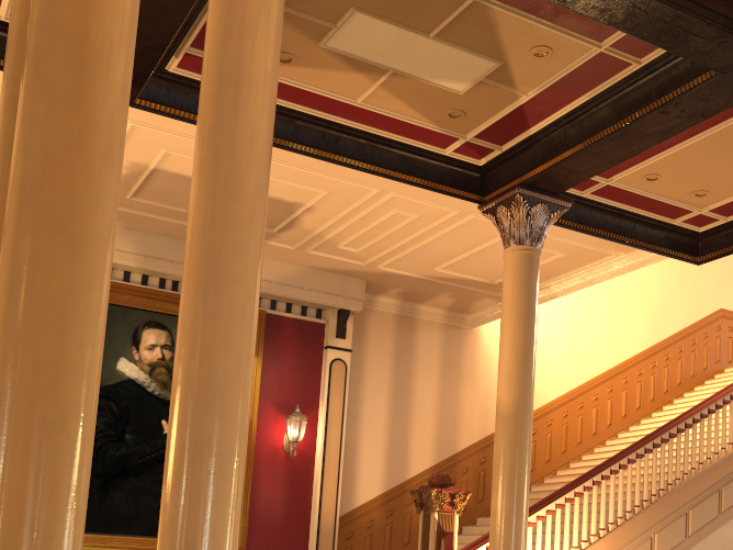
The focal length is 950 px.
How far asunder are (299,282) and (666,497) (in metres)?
5.59

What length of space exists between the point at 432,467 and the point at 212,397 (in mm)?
10399

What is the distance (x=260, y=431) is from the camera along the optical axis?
12744 mm

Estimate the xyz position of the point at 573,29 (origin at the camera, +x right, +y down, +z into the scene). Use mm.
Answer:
(1473, -1738, 7301)

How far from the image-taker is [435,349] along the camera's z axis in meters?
14.6

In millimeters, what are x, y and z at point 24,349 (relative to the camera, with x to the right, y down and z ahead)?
(-1063, 237, 3025)

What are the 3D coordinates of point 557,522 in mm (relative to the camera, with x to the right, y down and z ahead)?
(2174, 2729, 10300)

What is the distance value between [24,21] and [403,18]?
3.62 metres

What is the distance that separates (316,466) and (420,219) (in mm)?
3857

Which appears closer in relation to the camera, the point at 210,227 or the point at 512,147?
the point at 210,227

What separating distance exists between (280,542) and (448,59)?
7.19 metres

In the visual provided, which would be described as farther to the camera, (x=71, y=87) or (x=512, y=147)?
(x=512, y=147)

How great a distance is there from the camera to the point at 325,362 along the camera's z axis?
13393 mm

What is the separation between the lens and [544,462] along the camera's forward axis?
49.4 ft

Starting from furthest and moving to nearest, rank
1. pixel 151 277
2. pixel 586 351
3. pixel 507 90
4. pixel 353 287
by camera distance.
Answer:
pixel 586 351
pixel 353 287
pixel 151 277
pixel 507 90

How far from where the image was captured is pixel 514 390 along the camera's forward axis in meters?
8.81

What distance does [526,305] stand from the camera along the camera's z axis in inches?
357

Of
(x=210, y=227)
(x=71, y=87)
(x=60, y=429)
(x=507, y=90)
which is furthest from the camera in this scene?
(x=507, y=90)

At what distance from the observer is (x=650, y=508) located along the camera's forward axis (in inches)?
430

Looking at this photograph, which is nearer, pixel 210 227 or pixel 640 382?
pixel 210 227

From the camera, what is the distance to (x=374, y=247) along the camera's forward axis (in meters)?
12.3

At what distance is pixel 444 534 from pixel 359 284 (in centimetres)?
484

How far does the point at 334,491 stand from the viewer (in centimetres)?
1289
